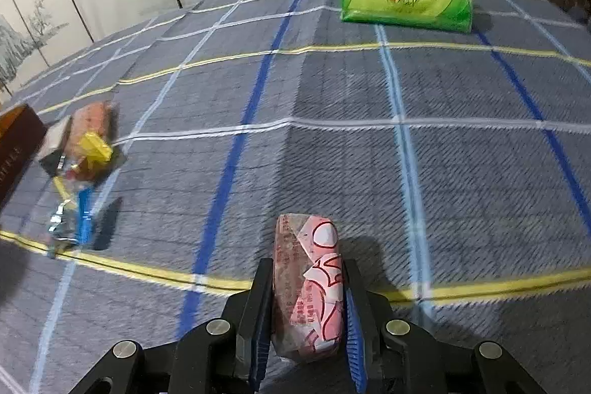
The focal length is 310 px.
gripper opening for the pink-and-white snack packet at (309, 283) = 22 mm
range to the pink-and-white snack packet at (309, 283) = 95 mm
